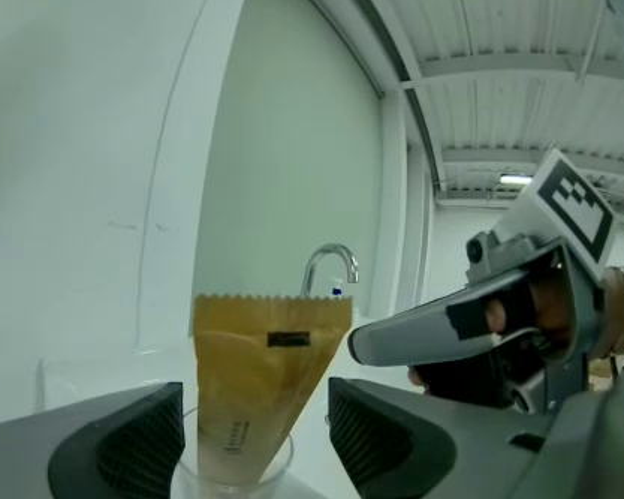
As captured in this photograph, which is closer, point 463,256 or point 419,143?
point 419,143

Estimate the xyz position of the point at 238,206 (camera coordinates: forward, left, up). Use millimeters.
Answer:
(618, 204, 128)

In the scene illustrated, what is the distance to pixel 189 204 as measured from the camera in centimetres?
34.5

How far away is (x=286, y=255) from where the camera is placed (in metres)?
0.809

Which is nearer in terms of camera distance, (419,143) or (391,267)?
(391,267)

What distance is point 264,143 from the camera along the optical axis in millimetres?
698

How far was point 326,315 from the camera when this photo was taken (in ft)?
0.214

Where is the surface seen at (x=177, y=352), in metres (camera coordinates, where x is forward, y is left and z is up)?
(0.310, 0.223, -0.174)

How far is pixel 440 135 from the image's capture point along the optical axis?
9.194ft

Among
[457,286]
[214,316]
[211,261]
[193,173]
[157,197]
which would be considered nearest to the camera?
[214,316]

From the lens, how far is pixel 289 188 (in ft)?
2.674

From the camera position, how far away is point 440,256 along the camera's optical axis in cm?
408.9

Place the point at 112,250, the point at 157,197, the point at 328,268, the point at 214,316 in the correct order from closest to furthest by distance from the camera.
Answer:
the point at 214,316 → the point at 112,250 → the point at 157,197 → the point at 328,268

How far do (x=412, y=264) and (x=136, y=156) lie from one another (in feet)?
8.601

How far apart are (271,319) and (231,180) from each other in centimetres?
60.7

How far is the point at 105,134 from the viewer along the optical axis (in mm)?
223

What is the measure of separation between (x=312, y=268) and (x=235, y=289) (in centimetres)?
24.3

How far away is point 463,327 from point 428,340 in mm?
19

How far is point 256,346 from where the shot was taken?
0.209 ft

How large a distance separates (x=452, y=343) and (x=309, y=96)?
108.5 cm

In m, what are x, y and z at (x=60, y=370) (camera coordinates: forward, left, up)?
(0.151, 0.317, -0.150)

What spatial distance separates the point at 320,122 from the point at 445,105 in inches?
83.95

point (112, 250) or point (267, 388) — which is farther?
point (112, 250)
